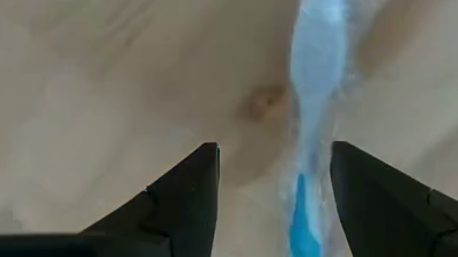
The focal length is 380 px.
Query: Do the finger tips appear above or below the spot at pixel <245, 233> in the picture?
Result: Above
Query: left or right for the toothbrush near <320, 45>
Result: Right
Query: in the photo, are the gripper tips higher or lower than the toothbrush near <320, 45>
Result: Lower
